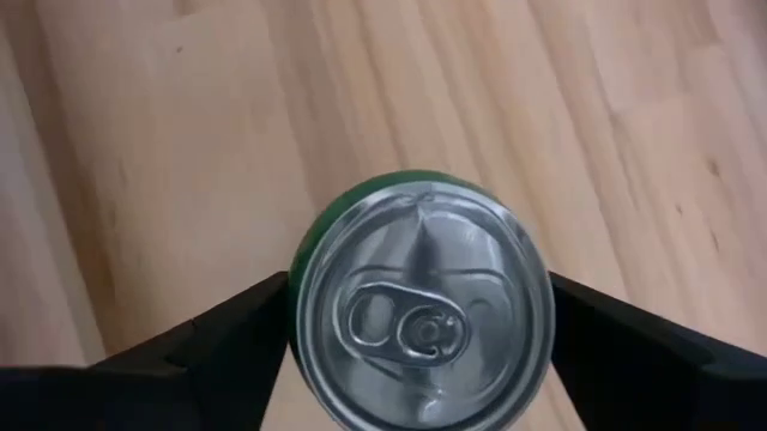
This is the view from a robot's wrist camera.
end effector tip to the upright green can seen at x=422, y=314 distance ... 28 millimeters
